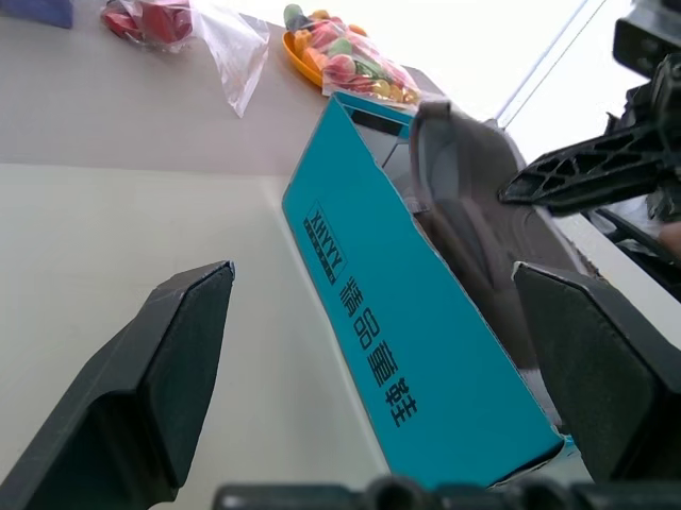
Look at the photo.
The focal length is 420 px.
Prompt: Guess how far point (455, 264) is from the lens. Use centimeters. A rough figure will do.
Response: 21 cm

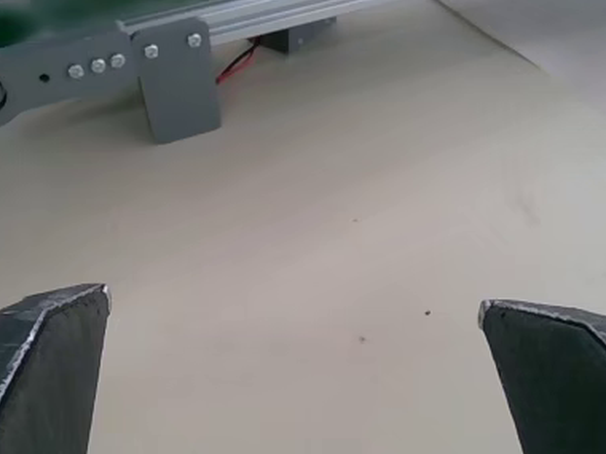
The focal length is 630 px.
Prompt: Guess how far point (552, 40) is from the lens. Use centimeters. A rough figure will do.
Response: 44 cm

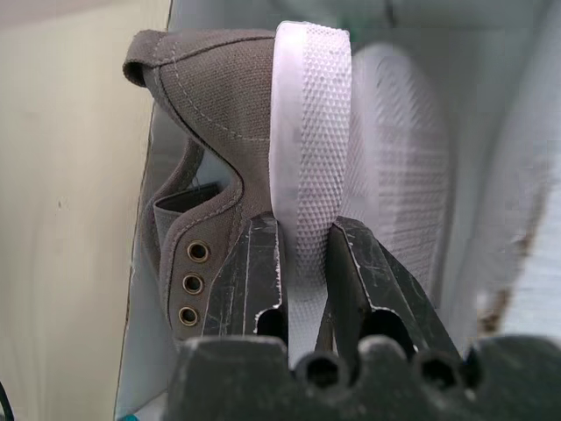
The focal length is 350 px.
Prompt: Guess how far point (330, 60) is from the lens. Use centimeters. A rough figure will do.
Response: 9 cm

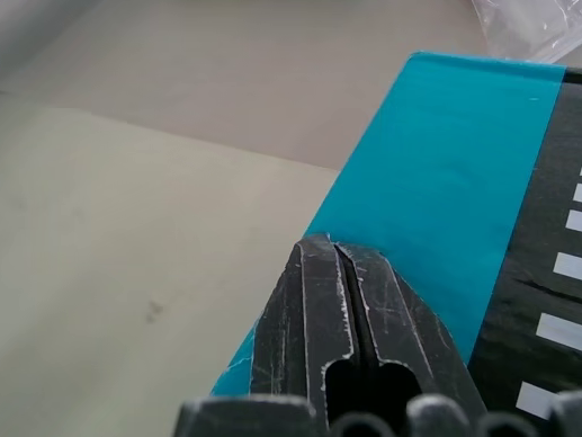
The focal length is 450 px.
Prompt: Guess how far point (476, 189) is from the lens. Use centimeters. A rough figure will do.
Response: 11 cm

